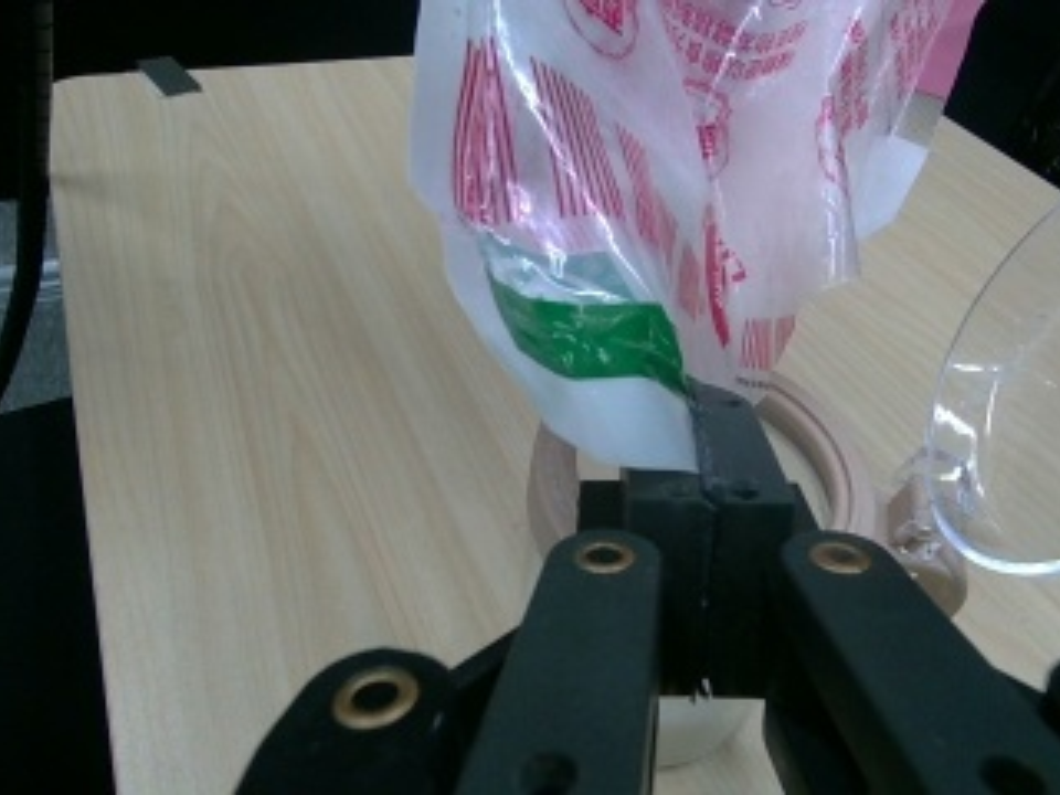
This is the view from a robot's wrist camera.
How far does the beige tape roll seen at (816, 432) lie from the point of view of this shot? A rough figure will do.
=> 18 cm
